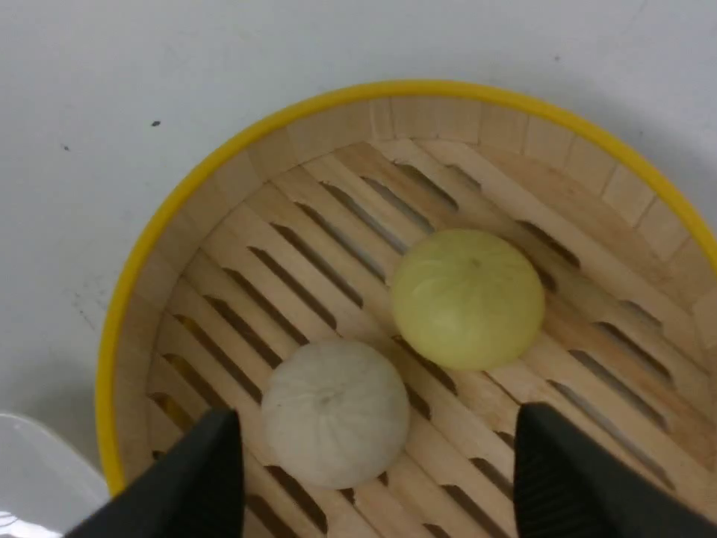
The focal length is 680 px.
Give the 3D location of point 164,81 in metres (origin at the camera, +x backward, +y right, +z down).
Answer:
(-0.365, -0.104, -0.100)

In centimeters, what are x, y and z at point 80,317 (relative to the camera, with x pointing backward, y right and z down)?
(-31.9, -13.1, 2.3)

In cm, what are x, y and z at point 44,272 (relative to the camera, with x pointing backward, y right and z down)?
(-32.9, -15.3, 0.2)

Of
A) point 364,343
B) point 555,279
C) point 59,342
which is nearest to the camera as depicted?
point 364,343

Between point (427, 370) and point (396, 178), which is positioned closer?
point (427, 370)

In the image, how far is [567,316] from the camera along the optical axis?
0.263 meters

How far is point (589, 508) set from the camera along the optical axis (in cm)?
8.6

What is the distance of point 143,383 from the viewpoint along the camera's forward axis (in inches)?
10.18

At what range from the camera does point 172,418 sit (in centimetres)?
26.4

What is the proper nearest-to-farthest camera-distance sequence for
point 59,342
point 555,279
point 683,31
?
1. point 555,279
2. point 59,342
3. point 683,31

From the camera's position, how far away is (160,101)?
36.0 centimetres

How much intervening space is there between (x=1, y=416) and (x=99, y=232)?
0.099 m

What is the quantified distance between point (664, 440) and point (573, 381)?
36 millimetres

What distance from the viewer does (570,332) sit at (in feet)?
0.858

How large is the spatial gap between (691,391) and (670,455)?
2.3 centimetres

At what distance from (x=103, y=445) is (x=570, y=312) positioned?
177 millimetres

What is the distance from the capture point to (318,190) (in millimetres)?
289

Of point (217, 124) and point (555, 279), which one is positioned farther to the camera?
point (217, 124)

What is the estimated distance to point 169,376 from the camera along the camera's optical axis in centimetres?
26.6

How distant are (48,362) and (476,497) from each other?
202 millimetres

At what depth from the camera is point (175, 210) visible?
0.835 ft

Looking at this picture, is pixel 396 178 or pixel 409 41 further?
pixel 409 41

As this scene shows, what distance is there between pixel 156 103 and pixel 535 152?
0.666ft
